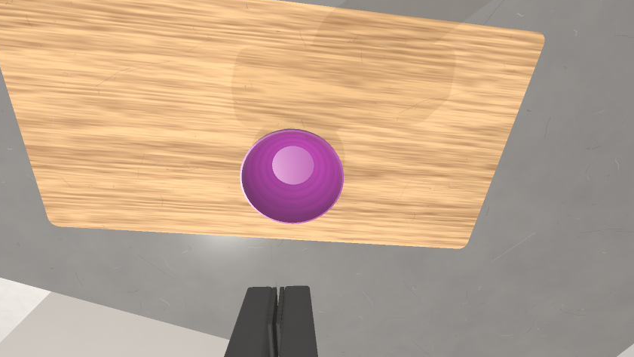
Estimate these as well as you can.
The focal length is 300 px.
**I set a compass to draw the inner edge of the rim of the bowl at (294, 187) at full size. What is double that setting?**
3.2in

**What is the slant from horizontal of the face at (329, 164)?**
50°

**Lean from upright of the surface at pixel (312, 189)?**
49°

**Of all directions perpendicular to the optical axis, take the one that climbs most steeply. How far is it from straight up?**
65°

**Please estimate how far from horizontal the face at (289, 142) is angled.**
37°

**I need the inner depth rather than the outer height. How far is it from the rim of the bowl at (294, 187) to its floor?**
1.2in

